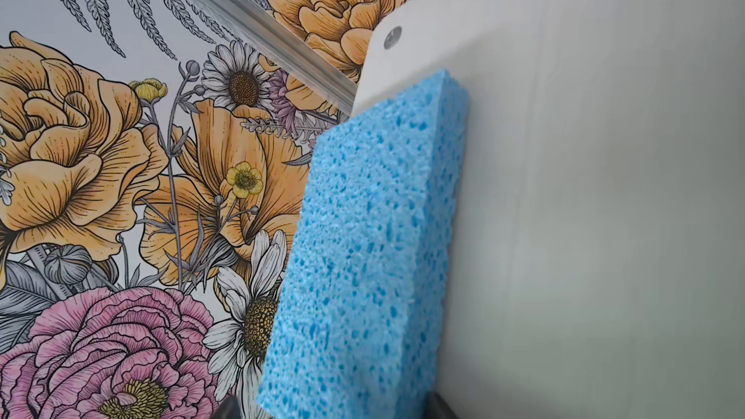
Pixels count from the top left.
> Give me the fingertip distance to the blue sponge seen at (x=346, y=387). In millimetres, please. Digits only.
12
